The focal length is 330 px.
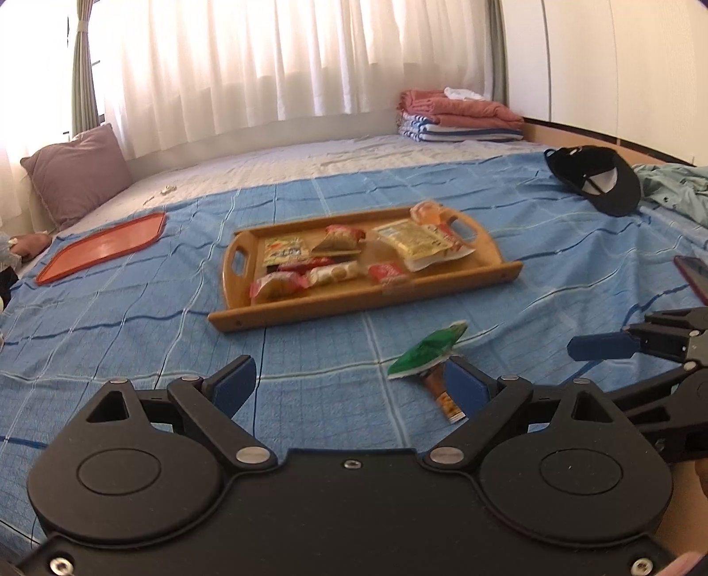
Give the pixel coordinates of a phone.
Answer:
(693, 275)

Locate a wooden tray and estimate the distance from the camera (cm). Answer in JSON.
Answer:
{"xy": [363, 301], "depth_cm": 35.6}

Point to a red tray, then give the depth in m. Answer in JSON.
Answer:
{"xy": [102, 246], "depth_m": 0.630}

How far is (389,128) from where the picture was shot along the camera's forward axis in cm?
168.5

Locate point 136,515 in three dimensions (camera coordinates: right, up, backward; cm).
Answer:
(-3.6, -4.0, -3.6)

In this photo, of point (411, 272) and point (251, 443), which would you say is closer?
point (251, 443)

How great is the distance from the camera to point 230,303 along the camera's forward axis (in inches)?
13.71

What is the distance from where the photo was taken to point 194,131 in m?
1.459

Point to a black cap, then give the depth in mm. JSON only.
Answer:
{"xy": [598, 182], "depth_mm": 693}

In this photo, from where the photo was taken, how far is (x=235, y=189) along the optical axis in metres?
0.892

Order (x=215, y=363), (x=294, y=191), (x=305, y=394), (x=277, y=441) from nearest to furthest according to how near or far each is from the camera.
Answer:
(x=277, y=441), (x=305, y=394), (x=215, y=363), (x=294, y=191)

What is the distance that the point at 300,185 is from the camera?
2.839 feet

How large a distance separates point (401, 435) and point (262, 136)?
166.8 cm

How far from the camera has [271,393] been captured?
0.261 metres

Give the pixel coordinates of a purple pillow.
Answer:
[75,173]

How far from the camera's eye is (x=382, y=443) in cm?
21.6

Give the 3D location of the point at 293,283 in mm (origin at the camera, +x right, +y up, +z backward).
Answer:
(-67, -4, -372)

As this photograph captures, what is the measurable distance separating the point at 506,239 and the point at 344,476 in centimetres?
50.5

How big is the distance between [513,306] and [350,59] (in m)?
1.582

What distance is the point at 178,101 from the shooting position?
135.9 centimetres

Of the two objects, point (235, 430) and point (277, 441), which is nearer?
point (235, 430)

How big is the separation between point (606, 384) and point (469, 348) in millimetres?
143
